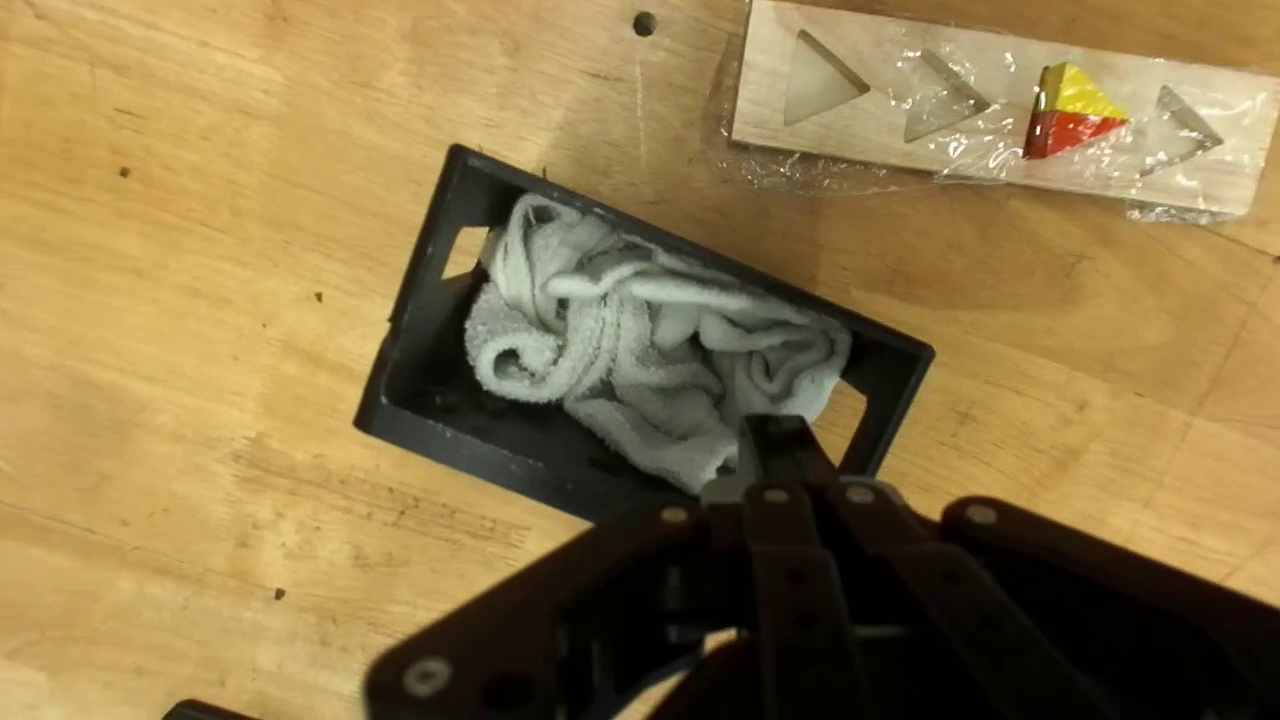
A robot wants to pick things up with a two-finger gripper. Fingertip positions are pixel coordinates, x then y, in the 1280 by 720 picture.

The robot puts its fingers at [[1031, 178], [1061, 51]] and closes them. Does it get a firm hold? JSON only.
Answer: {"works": true}

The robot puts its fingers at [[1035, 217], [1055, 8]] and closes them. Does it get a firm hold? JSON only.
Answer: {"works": true}

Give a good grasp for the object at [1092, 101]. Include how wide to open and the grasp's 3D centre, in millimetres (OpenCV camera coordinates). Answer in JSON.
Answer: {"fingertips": [[1030, 181], [1088, 48]], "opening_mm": 52, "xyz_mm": [162, -96, 285]}

